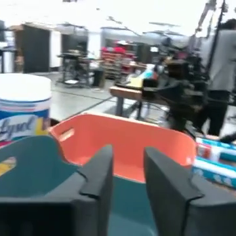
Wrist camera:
The gripper-frame move from the fingertips to the teal bin near (7, 177) is 18 centimetres to the left, 14 centimetres down and 18 centimetres forward.
